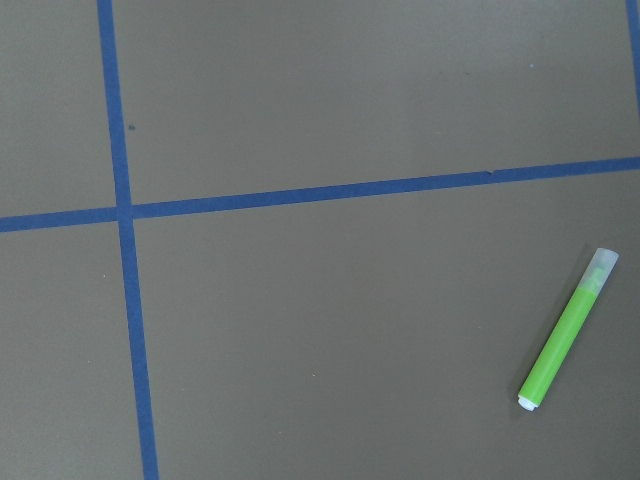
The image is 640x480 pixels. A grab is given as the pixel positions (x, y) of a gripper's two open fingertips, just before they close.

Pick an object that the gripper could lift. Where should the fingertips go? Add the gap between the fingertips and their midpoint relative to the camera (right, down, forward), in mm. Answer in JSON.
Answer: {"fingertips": [[543, 314], [582, 338]], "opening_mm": 37, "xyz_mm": [185, 64, 354]}

